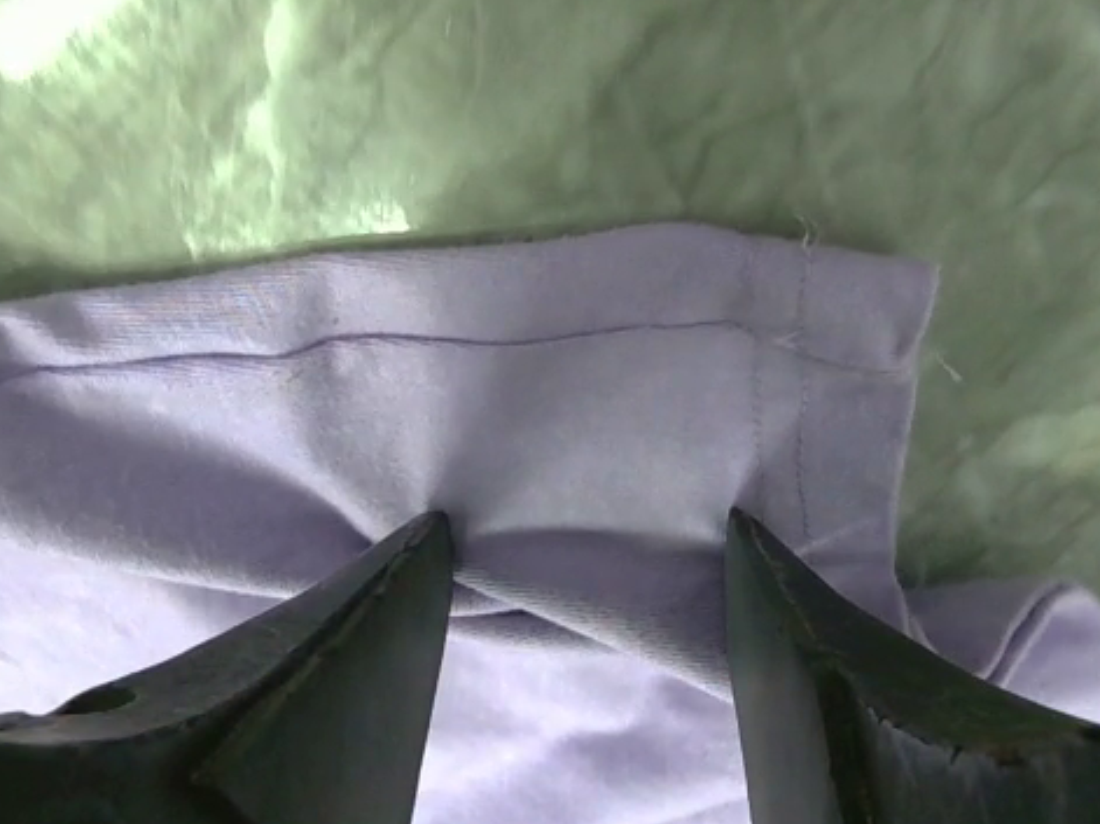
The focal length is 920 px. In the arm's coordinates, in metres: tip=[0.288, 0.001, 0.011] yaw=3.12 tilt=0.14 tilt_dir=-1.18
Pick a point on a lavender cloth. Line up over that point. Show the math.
Lavender cloth: pixel (96, 475)
Where the gripper would land: (583, 538)
Offset right in the image ~ -0.075 m
Offset up in the image ~ 0.014 m
Image right, in the arm's axes = (cos(yaw), sin(yaw)) = (cos(3.12), sin(3.12)) = (-1.000, 0.022)
Image up, in the arm's axes = (-sin(yaw), cos(yaw)) = (-0.022, -1.000)
Move = offset right * image right + offset up * image up = -0.075 * (-1.000, 0.022) + 0.014 * (-0.022, -1.000) = (0.075, -0.016) m
Goal = tip + move = (0.288, 0.001) + (0.075, -0.016) = (0.363, -0.015) m
Distance to move = sqrt(0.075**2 + (-0.016)**2) = 0.077 m
Already lined up (within 0.02 m)? 0.077 >= 0.02, so no
